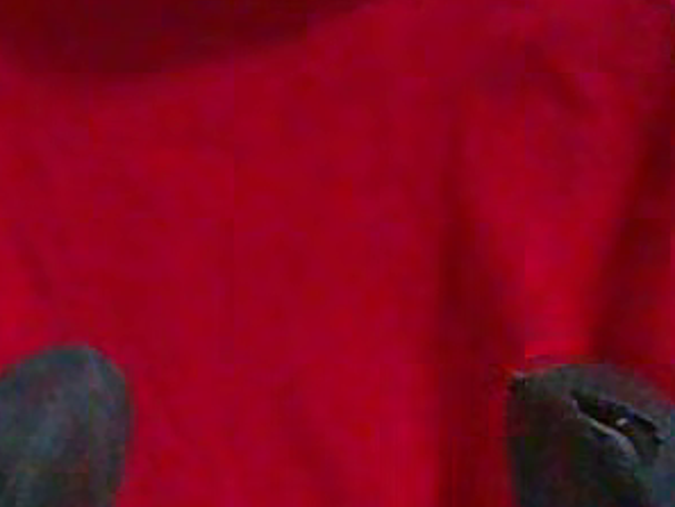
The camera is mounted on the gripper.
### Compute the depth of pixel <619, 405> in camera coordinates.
84 mm

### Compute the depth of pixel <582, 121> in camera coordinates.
258 mm

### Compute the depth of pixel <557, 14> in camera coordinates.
248 mm

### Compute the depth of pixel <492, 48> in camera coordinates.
256 mm

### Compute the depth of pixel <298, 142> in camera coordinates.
280 mm

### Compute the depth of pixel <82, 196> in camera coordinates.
306 mm

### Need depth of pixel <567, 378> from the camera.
92 mm

